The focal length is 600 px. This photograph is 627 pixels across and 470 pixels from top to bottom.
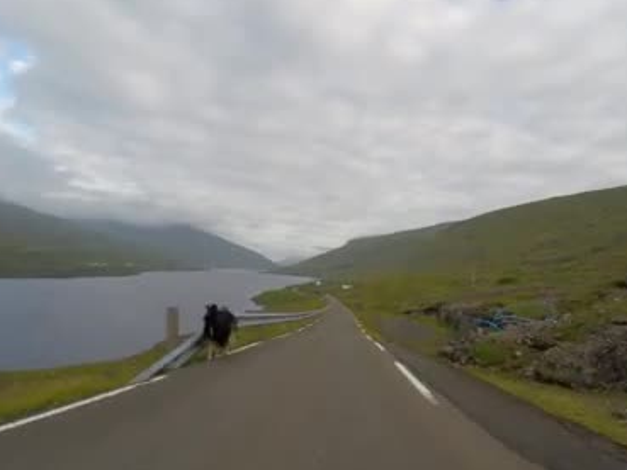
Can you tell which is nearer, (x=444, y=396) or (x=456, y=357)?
(x=444, y=396)

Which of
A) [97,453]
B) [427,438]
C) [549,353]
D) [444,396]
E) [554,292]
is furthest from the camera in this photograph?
[554,292]

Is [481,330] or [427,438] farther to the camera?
[481,330]

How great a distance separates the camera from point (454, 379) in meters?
14.5

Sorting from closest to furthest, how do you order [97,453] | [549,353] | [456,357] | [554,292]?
[97,453]
[549,353]
[456,357]
[554,292]

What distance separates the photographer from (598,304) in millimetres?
25034

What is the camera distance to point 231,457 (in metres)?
6.47

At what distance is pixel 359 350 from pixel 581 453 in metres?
14.7

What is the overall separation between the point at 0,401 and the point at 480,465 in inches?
305

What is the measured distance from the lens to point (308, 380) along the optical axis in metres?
12.8

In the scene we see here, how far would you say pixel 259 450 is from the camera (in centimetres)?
678

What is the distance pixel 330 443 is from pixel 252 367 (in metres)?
8.01

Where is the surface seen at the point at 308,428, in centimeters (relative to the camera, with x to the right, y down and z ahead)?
(-6, 260, 802)

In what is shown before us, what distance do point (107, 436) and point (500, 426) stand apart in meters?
5.36

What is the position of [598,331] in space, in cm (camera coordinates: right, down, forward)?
(800, 272, 1632)

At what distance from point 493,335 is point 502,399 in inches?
384

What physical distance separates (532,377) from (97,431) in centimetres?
1160

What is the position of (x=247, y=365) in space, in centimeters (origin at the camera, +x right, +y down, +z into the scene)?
(-166, 333, 1532)

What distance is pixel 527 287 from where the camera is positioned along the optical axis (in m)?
54.5

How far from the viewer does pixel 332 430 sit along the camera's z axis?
26.2 ft

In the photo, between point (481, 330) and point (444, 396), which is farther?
point (481, 330)

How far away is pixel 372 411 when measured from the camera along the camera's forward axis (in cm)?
945

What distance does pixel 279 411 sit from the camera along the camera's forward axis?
30.1 feet
